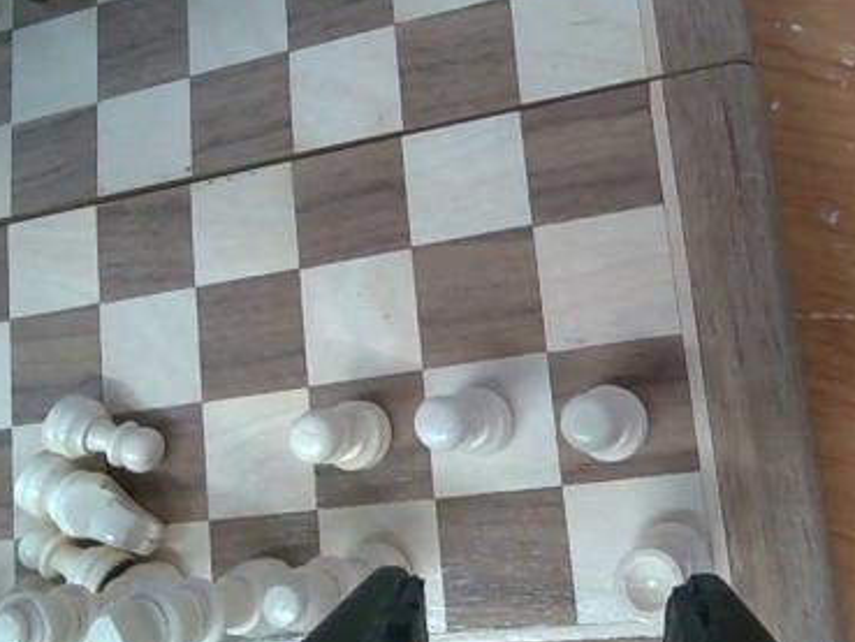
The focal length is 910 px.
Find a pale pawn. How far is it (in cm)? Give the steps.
Location: (82, 432)
Opposite edges: (48, 417), (162, 456)
Span in pixels = √((162 - 48)² + (456 - 417)²) = 120 px
Real span ≈ 3.0 cm
Depth = focal length · real span / span in pixels = 910 · 3.0 / 120 = 22.8 cm
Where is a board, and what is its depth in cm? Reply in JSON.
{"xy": [385, 144], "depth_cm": 22.4}
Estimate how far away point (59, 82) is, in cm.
25.8
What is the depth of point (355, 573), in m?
0.19
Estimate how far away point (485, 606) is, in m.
0.20
